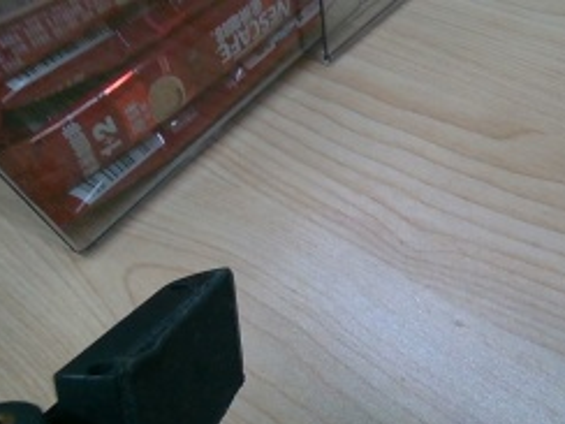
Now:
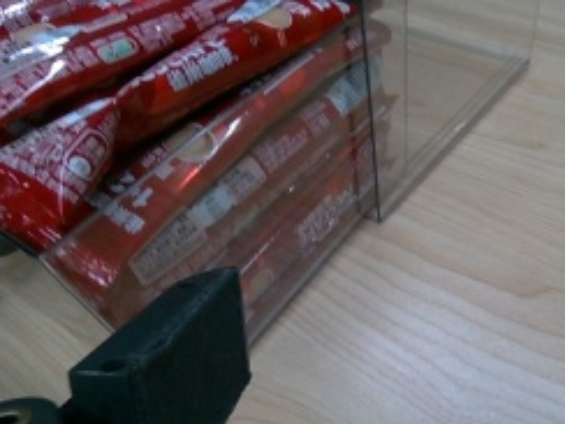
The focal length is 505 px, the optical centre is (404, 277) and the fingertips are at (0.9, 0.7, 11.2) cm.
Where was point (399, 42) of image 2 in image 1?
out of view
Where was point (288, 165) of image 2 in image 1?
out of view
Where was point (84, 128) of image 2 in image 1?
out of view
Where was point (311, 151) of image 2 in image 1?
out of view
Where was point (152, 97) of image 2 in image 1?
out of view
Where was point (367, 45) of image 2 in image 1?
out of view
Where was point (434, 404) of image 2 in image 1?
[386, 247]
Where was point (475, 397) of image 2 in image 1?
[438, 239]
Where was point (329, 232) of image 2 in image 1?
[262, 61]
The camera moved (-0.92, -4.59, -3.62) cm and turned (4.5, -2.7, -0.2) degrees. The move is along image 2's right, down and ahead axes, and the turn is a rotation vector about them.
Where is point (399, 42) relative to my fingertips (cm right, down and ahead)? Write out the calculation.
Same point in image 1: out of view, so can't triangulate
Depth ≈ 20.4 cm
Right of the camera = (x - centre x) · depth / focal length = (399 - 404) · 20.4 / 505 = -0.2 cm
Down from the camera = (y - centre y) · depth / focal length = (42 - 277) · 20.4 / 505 = -9.5 cm
Offset = (right, down, depth) - fingertips = (-0.2, -9.5, 20.4) - (0.9, 0.7, 11.2) = (-1.1, -10.2, 9.2) cm
Would closing now pinch that exact spot? no
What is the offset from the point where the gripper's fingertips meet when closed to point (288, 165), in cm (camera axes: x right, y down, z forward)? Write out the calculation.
Same point in image 1: out of view, so can't triangulate
Depth ≈ 18.6 cm
Right of the camera = (x - centre x) · depth / focal length = (288 - 404) · 18.6 / 505 = -4.3 cm
Down from the camera = (y - centre y) · depth / focal length = (165 - 277) · 18.6 / 505 = -4.1 cm
Offset = (right, down, depth) - fingertips = (-4.3, -4.1, 18.6) - (0.9, 0.7, 11.2) = (-5.2, -4.8, 7.4) cm
Would closing now pinch that exact spot? no
